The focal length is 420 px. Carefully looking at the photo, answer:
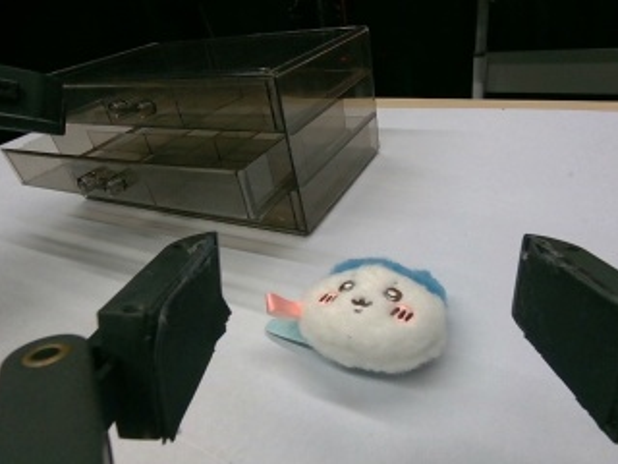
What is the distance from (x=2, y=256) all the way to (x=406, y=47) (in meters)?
1.630

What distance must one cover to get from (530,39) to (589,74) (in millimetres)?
263

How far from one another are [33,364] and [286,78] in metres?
0.200

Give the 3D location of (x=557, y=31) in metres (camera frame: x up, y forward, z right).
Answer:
(0.737, 1.488, 0.914)

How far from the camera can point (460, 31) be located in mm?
1506

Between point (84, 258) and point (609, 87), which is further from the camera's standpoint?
point (609, 87)

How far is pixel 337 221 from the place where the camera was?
0.283m

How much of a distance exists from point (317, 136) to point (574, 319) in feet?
0.694

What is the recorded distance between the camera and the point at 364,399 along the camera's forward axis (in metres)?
0.170

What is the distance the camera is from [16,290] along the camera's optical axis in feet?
0.926

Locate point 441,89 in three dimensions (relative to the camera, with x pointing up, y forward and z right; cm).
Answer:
(56.9, 165.3, 53.1)

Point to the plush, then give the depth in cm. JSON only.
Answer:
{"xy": [371, 316], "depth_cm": 16.5}

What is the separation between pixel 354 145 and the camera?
316 mm

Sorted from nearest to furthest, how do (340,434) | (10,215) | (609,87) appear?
(340,434) < (10,215) < (609,87)

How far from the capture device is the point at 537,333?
86 mm

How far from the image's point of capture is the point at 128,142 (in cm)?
31.0

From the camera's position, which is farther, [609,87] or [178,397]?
[609,87]

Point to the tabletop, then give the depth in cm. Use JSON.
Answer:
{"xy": [601, 194], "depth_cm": 25.7}

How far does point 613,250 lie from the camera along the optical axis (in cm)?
21.4
